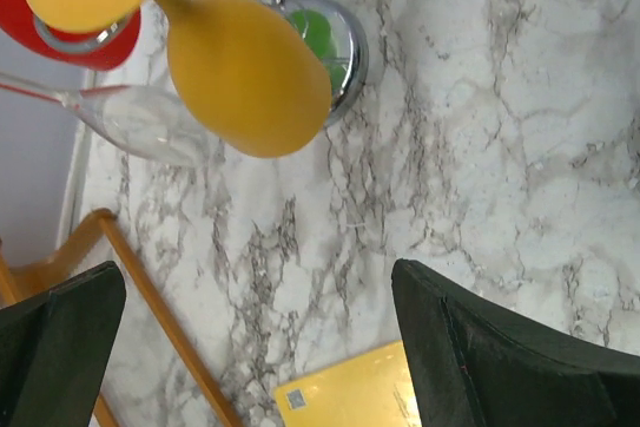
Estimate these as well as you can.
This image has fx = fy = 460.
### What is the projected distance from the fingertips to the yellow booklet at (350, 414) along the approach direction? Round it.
Approx. 6 cm.

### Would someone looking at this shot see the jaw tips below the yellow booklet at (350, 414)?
No.

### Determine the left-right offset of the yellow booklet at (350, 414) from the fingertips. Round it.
Something like 8 cm to the right.

